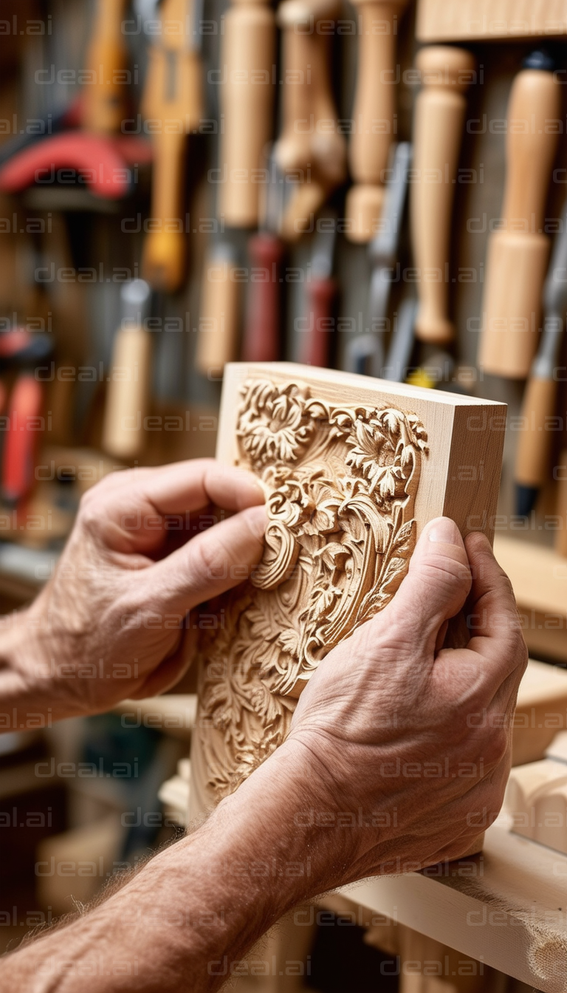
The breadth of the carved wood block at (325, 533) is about 4.9 inches.
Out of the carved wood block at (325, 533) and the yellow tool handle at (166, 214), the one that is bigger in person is the carved wood block.
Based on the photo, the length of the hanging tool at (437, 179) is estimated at 8.2 inches.
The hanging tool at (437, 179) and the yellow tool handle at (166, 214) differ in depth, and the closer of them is the hanging tool.
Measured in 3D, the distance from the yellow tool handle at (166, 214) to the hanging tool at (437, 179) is 11.3 inches.
